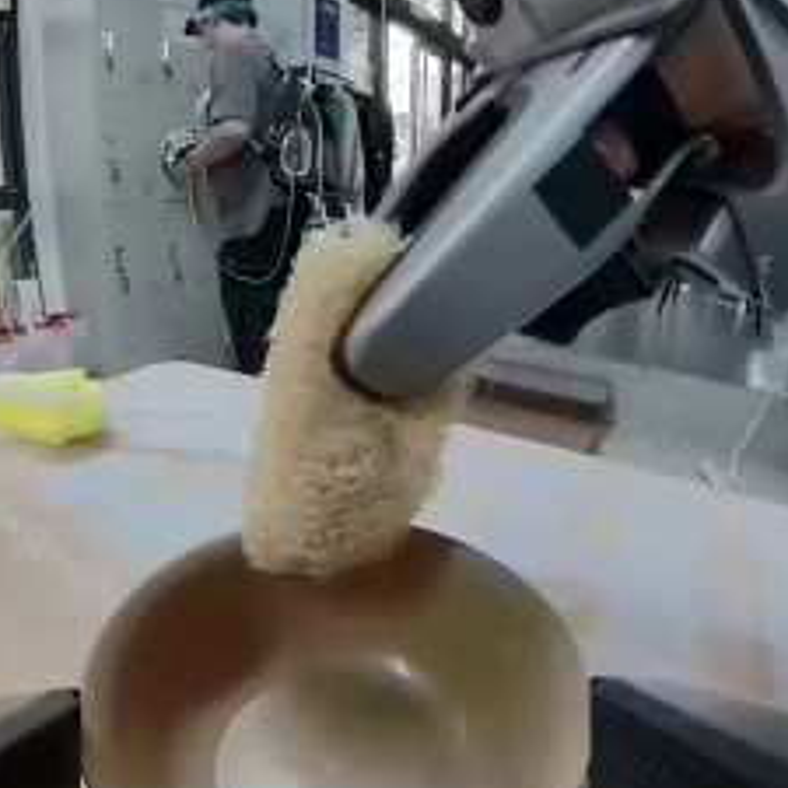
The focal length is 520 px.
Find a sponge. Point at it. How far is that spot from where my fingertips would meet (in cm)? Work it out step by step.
Where the fingertips would meet: pixel (373, 678), depth ≈ 11.0 cm
Sponge: pixel (344, 411), depth ≈ 13.2 cm
Forward = object depth - fingertip depth = 13.2 - 11.0 = 2.2 cm
Right of the fingertips ≈ -0.6 cm
Down from the fingertips ≈ -6.0 cm
Distance = √(forward² + right² + down²) = √(2.2² + (-0.6)² + (-6.0)²) = 6.4 cm
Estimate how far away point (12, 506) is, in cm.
25.4
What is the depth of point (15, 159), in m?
2.14
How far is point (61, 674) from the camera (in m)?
0.16
